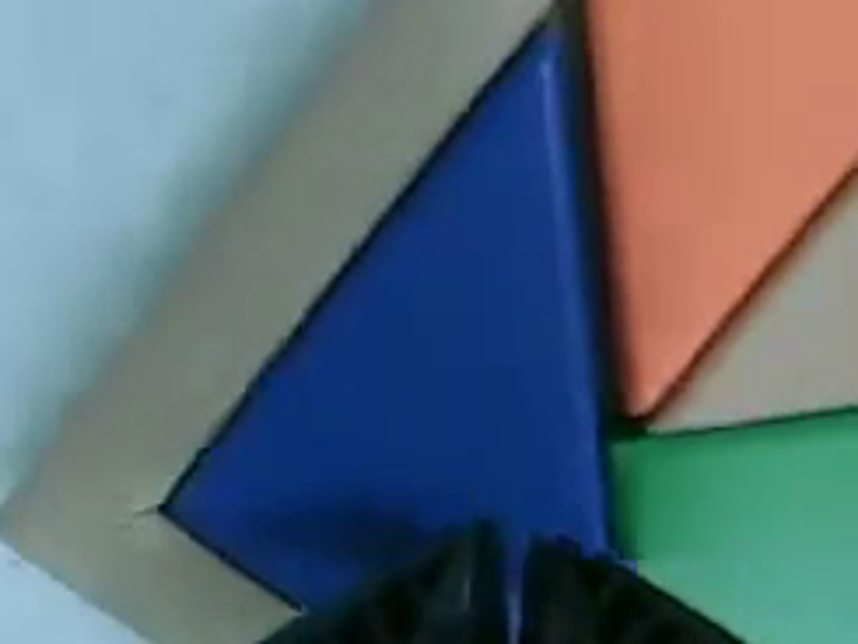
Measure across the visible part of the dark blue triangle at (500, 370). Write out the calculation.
Real size: about 2.5 cm
Opposite edges: (354, 256), (604, 452)
Size in the image = sqrt((604 - 354)^2 + (452 - 256)^2) = 318 px
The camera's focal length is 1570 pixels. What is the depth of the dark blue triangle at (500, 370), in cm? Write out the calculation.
Depth = focal length * real size / size in the image = 1570 * 2.5 / 318 = 12.3 cm
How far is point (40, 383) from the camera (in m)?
0.128
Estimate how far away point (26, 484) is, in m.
0.125
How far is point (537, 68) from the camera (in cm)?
11.8
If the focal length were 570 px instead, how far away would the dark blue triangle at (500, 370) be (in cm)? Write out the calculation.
Depth = focal length * real size / size in the image = 570 * 2.5 / 318 = 4.5 cm
